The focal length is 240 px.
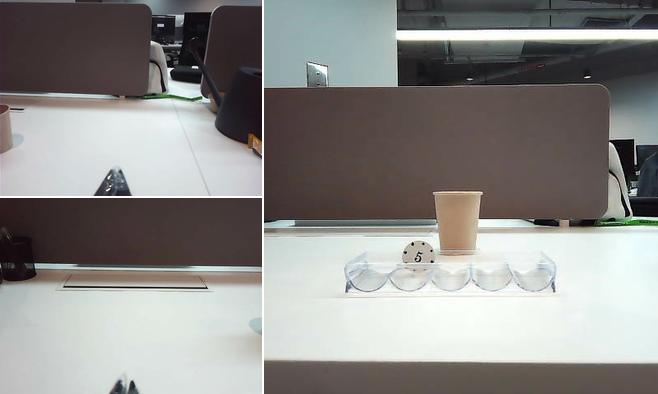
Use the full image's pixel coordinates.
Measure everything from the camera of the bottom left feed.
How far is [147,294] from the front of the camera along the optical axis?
572mm

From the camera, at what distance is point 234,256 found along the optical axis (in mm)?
690

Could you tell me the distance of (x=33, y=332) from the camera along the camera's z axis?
1.409 feet

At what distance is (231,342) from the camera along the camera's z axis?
0.40 m

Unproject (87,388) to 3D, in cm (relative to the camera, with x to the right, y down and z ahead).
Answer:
(-5.6, 11.9, 31.3)

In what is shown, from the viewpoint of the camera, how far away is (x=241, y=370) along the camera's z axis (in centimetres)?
33.6

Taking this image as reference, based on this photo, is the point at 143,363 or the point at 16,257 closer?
the point at 143,363

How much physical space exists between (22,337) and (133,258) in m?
0.38

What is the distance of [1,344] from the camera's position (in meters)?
0.40

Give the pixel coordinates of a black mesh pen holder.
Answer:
(17,258)

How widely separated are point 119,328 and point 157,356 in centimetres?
9.9

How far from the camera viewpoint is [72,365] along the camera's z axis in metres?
0.35

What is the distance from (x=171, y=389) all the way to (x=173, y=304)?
0.24 meters

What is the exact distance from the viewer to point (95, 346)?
391mm

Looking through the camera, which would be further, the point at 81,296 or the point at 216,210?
the point at 216,210

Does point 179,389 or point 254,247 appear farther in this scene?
point 254,247

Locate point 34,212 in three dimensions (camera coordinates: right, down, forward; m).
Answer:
(-0.250, -0.219, 0.643)

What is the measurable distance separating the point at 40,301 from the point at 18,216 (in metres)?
0.27
